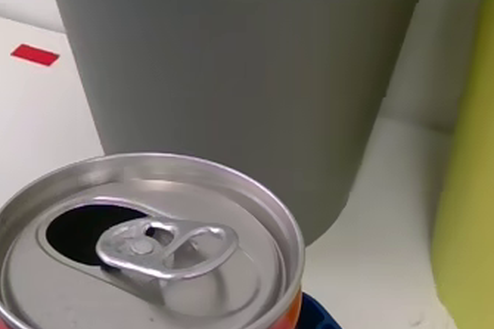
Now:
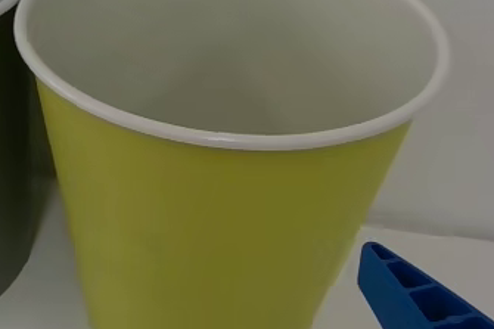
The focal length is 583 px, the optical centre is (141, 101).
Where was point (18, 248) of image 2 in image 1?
[349, 186]
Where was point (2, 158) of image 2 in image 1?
[383, 64]
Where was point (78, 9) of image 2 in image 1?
out of view
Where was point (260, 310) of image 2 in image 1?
out of view
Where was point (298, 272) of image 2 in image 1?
out of view
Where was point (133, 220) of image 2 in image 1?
out of view
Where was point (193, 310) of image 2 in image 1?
out of view
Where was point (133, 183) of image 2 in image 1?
out of view
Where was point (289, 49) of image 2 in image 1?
out of view
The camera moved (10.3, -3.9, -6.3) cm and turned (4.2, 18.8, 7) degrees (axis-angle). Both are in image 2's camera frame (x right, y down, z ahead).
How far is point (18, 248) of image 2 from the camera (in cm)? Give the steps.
In image 1: (349, 186)
Lens distortion: small
With the camera's turn undone = (349, 186) rotated by (-4.2, -18.8, -7) degrees = (162, 210)
Parallax in x = 162 - 18 = 144 px
Pixels from centre = 162 - 141 = 21 px
Depth = (focal length * move right - pixels from centre * move ahead) / parallax = (583 * 10.3 - 21 * (-6.3)) / 144 = (6004.9 - (-132.3)) / 144 = 6137.2 / 144 = 42.6 cm
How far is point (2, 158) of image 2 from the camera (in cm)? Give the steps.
In image 1: (383, 64)
Lens distortion: small
With the camera's turn undone = (383, 64) rotated by (-4.2, -18.8, -7) degrees = (176, 92)
Parallax in x = 176 - 2 = 174 px
Pixels from centre = 176 - 141 = 35 px
Depth = (focal length * move right - pixels from centre * move ahead) / parallax = (583 * 10.3 - 35 * (-6.3)) / 174 = (6004.9 - (-220.5)) / 174 = 6225.4 / 174 = 35.8 cm
